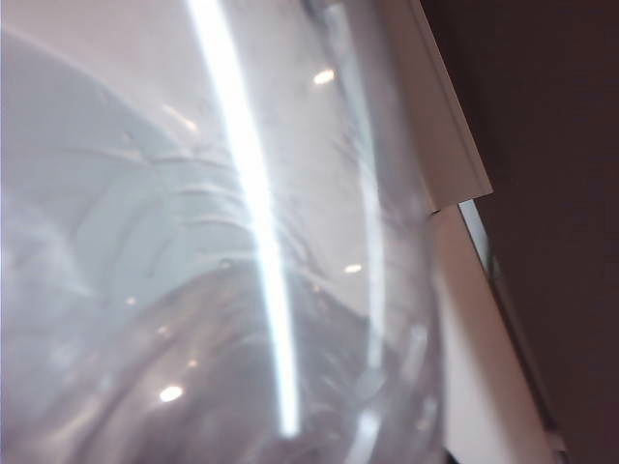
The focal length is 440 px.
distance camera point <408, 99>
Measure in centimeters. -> It's about 43.0 centimeters away.
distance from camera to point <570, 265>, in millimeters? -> Approximately 427 millimeters.
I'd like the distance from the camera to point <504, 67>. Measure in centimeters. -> Point <504, 67> sits about 39.8 centimeters away.
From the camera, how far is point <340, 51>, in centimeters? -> That's 39.0 centimeters.
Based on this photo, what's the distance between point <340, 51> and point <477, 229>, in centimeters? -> roughly 25.0 centimeters
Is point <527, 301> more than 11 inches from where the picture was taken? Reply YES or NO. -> YES
